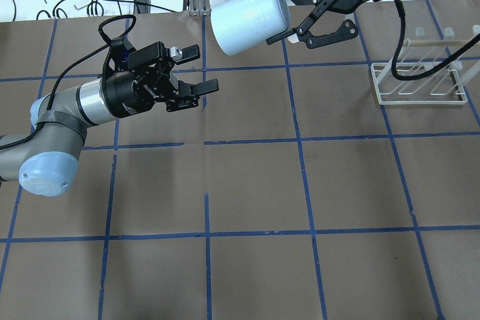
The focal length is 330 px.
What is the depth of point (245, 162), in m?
0.857
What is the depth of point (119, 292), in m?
0.745
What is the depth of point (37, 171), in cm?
47.7
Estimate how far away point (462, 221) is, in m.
0.770
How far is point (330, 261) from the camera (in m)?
0.747
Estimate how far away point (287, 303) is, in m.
0.716
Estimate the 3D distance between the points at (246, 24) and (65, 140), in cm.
32.1
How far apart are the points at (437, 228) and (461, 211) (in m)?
0.072
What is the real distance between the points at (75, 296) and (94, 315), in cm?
6.3
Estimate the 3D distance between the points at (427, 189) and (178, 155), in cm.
61.2
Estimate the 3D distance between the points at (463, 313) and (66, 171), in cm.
83.7
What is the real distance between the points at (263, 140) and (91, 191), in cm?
46.5
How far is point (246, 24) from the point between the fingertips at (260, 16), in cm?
3.2
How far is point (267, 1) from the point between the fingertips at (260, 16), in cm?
3.8
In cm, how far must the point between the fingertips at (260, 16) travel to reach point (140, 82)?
20.3
